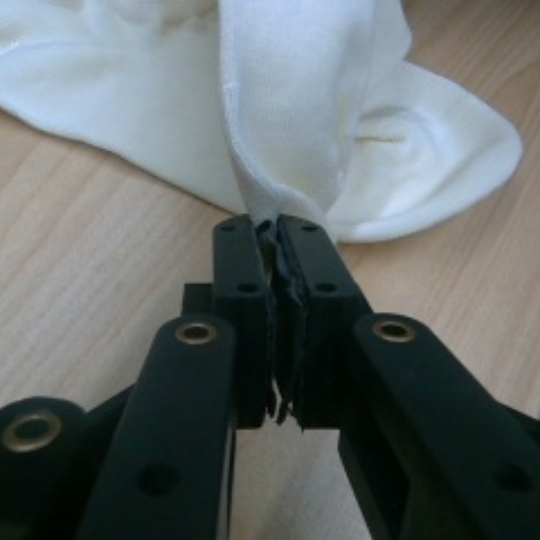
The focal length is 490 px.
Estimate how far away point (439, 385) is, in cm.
6.3
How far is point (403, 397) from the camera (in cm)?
6.1
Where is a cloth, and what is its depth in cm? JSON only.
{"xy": [259, 97], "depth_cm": 11.0}
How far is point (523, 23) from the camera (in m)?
0.20
